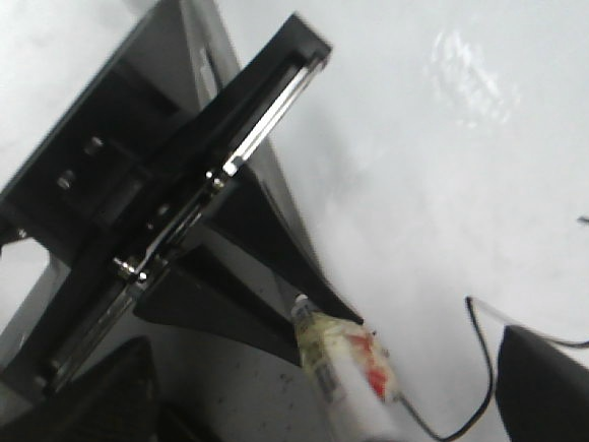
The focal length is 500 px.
What is the distance between the camera and the marker at (350, 391)? Roughly is fine. -> 5 inches.
